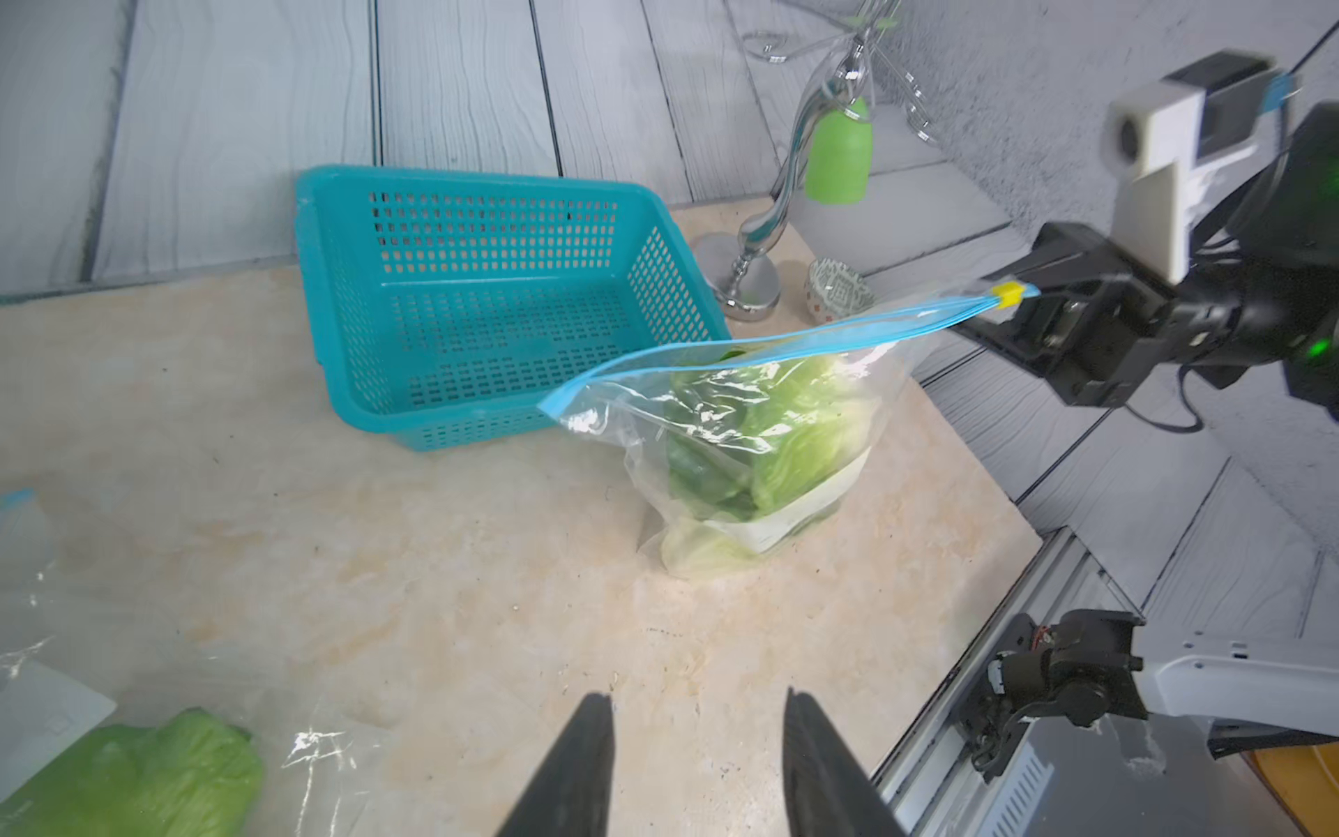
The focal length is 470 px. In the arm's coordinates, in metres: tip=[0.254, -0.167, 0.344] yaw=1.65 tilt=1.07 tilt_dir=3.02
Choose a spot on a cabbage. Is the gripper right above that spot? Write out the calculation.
Cabbage: at (169, 780)
Where the gripper would land: (536, 746)
Offset right in the image ≈ -0.187 m
Offset up in the image ≈ -0.016 m
Image right, in the arm's axes = (cos(yaw), sin(yaw)) = (cos(1.65), sin(1.65)) = (-0.079, 0.997)
Image up, in the arm's axes = (-sin(yaw), cos(yaw)) = (-0.997, -0.079)
Move = offset right * image right + offset up * image up = -0.187 * (-0.079, 0.997) + (-0.016) * (-0.997, -0.079) = (0.031, -0.185) m
New position = tip + move = (0.254, -0.167) + (0.031, -0.185) = (0.285, -0.352) m
Distance to move = sqrt(0.031^2 + (-0.185)^2) = 0.188 m
Lined up (within 0.02 m)? 0.188 >= 0.02, so no
